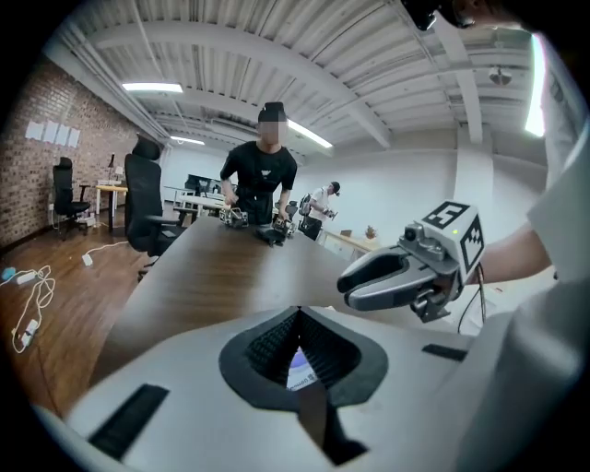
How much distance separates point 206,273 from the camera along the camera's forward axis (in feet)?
0.963

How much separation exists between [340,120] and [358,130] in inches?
18.21

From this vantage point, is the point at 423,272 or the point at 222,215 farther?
the point at 222,215

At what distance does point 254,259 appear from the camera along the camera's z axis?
0.458 metres

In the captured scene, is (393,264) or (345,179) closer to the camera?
(393,264)

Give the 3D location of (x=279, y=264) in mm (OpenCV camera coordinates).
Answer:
(-60, 99, 484)

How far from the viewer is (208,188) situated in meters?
4.781

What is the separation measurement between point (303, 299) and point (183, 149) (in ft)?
20.949

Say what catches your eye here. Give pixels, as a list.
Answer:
- pack [298,369]

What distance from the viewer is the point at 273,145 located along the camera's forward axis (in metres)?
0.764

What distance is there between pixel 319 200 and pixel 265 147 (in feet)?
5.843

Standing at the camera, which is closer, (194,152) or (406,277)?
(406,277)

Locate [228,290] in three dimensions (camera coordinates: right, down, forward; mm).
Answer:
(-145, 116, 267)

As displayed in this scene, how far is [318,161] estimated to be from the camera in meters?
4.115

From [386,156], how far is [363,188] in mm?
839

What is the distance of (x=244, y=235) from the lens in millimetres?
693

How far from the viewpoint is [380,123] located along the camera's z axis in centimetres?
191.1

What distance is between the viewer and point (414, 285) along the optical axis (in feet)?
0.375
